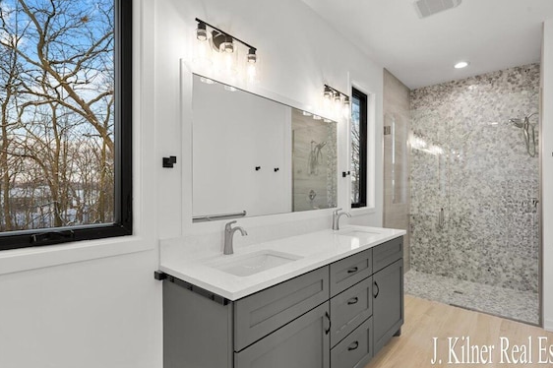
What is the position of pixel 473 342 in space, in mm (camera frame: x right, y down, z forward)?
(1536, 1233, 2361)

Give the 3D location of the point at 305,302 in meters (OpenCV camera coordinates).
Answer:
(0.14, 0.56, 1.46)

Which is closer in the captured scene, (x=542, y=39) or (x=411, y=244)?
(x=542, y=39)

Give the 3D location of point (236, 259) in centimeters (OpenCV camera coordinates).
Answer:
(-21, 40, 165)

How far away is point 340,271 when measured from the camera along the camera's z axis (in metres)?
1.70

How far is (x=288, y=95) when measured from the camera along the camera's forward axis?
7.26ft

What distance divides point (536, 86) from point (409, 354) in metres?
3.23

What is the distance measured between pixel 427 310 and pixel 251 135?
2452 millimetres

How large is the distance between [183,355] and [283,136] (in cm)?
143

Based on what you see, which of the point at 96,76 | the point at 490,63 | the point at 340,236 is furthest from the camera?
the point at 490,63

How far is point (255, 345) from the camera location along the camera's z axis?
122 cm

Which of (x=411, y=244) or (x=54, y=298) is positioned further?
(x=411, y=244)

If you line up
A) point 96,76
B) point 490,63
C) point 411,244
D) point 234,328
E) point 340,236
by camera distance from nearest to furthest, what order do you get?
point 234,328
point 96,76
point 340,236
point 490,63
point 411,244

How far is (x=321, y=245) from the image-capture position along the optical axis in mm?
1918

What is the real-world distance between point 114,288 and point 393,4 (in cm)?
259

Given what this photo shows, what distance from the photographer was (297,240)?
2099mm

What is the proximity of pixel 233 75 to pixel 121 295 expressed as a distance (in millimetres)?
1252

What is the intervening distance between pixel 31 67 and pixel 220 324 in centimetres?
122

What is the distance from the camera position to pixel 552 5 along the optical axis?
224cm

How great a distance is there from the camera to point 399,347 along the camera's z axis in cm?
230

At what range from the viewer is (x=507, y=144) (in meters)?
3.50

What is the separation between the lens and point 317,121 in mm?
2503
